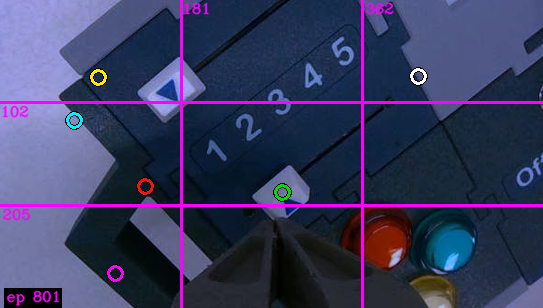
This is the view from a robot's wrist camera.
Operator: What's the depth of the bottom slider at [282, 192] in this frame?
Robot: 5.9 in
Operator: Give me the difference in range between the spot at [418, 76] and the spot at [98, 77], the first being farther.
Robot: 1.2 in
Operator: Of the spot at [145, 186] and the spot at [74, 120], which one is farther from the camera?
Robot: the spot at [74, 120]
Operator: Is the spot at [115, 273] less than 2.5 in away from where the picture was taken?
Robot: no
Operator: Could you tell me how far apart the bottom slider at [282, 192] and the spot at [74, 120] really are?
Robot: 5.3 in
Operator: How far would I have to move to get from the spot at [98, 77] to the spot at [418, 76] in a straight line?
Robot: 4.7 in
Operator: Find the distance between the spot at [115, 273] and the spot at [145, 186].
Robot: 1.5 in
